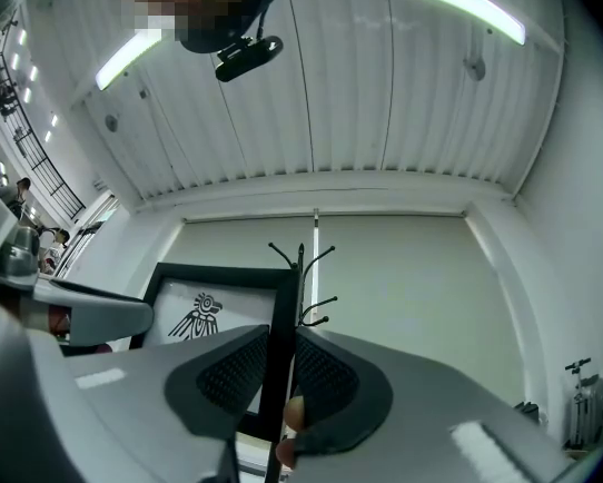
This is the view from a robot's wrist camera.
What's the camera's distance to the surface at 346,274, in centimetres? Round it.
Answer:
~124 cm
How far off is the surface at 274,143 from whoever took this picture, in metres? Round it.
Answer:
~1.46 m
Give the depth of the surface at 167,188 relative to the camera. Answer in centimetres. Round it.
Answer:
~187 cm
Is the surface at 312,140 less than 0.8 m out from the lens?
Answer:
no
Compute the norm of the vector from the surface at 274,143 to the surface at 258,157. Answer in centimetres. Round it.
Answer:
~23 cm
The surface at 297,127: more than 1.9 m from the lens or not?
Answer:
no
